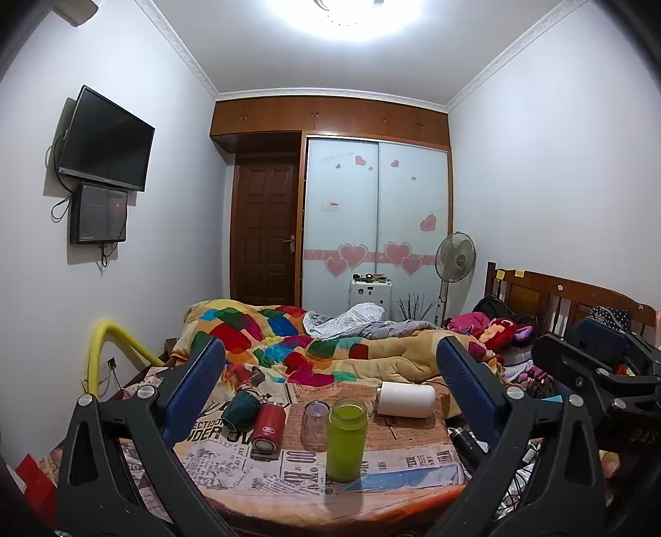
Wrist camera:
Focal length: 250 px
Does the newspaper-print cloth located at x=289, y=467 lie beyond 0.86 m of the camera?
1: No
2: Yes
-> 1
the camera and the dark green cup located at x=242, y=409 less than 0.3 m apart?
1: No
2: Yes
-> 1
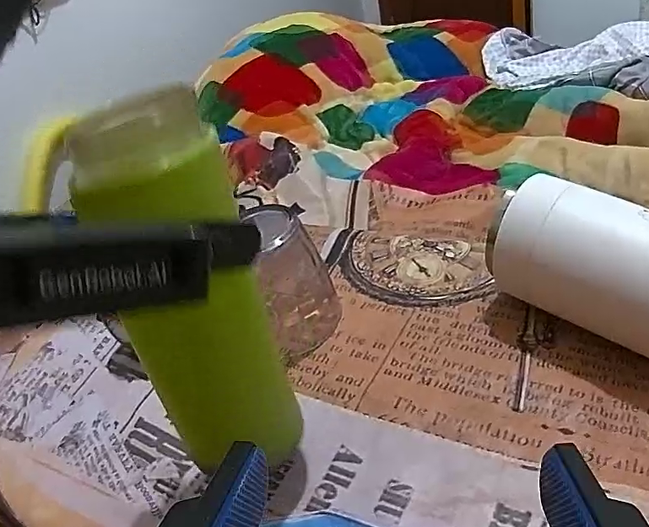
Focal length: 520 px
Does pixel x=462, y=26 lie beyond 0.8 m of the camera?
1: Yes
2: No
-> 1
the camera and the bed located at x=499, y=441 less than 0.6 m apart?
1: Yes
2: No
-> 1
